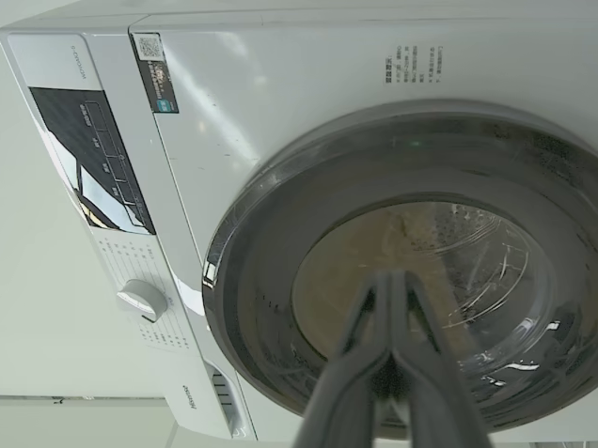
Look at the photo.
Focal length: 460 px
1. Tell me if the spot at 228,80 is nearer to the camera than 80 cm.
yes
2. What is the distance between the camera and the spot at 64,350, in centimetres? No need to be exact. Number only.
160
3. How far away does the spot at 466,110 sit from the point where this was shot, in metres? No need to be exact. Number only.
0.36
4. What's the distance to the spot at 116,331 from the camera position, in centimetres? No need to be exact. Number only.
150
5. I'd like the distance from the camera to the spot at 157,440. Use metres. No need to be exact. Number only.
1.58
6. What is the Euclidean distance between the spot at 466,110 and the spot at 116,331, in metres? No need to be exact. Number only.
1.39
